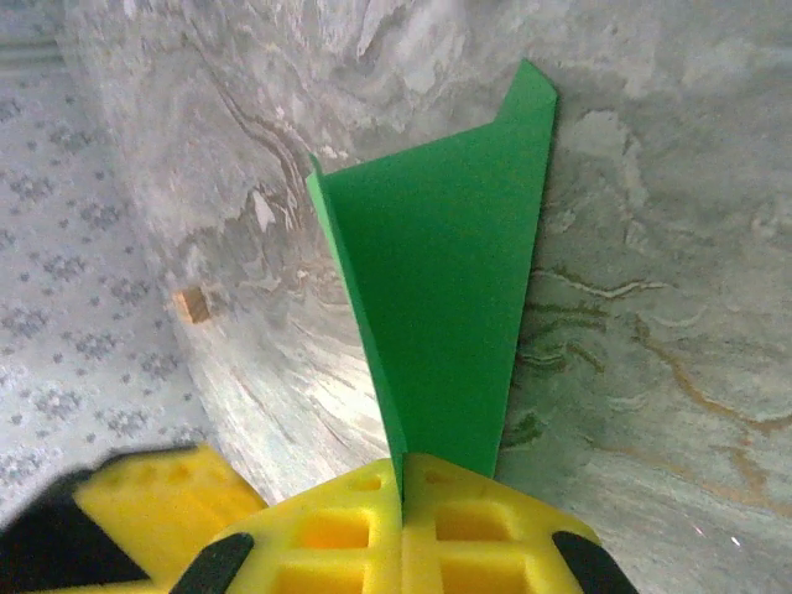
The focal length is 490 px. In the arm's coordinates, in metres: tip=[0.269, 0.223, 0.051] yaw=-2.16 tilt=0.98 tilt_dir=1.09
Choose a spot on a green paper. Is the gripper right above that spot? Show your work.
Green paper: at (430, 223)
Spot straight below the gripper: (534, 403)
Error right in the image ~ -0.016 m
Error up in the image ~ 0.044 m
Image right, in the arm's axes = (cos(yaw), sin(yaw)) = (cos(-2.16), sin(-2.16)) = (-0.556, -0.831)
Image up, in the arm's axes = (-sin(yaw), cos(yaw)) = (0.831, -0.556)
Move = error right * image right + error up * image up = -0.016 * (-0.556, -0.831) + 0.044 * (0.831, -0.556) = (0.045, -0.011) m
Goal = tip + move = (0.269, 0.223) + (0.045, -0.011) = (0.314, 0.212) m
Distance to move = sqrt(0.045**2 + (-0.011)**2) = 0.046 m
Lined up (within 0.02 m)? 0.046 >= 0.02, so no
